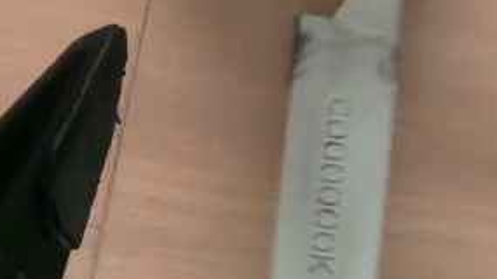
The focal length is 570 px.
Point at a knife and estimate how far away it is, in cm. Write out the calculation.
Position in the image: (349, 180)
Endpoints: (293, 70), (395, 81)
Size in the image = √((395 − 293)² + (81 − 70)²) = 103 px
Actual size ≈ 4.6 cm
Depth = focal length × actual size ÷ size in the image = 570 × 4.6 ÷ 103 = 25.5 cm
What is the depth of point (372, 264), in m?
0.227
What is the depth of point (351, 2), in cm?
26.2
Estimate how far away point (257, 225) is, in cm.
24.4
